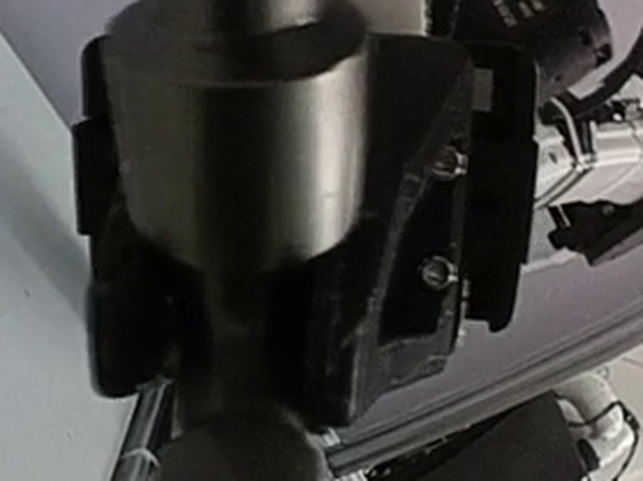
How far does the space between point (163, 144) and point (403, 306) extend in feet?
0.262

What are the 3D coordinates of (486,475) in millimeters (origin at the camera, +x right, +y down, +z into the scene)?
(336, 454, 1491)

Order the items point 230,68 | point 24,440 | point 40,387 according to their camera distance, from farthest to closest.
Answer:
point 40,387
point 24,440
point 230,68

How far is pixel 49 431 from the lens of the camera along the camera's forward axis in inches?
18.86

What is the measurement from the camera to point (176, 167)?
7.9 cm

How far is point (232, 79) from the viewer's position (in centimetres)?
7.4

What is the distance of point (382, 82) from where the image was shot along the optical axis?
5.49 inches

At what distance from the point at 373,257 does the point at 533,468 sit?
1.605 m

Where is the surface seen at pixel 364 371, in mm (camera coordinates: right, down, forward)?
(5, 16, 94)

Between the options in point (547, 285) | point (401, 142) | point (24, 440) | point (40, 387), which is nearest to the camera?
point (401, 142)

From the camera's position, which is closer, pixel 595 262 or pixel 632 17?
pixel 595 262

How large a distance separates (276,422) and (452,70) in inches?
3.23

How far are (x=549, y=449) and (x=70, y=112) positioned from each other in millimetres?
1240

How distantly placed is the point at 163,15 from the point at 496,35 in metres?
0.175

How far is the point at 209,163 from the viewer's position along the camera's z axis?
7.8cm

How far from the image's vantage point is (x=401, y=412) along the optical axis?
90.6 cm

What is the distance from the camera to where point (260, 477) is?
0.077 meters

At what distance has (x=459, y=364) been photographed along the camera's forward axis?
34.42 inches

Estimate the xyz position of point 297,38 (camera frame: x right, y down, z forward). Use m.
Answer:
(-0.002, -0.020, 0.077)

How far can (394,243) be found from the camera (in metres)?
0.109

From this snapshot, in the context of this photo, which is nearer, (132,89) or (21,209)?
(132,89)

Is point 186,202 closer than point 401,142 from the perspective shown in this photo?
Yes
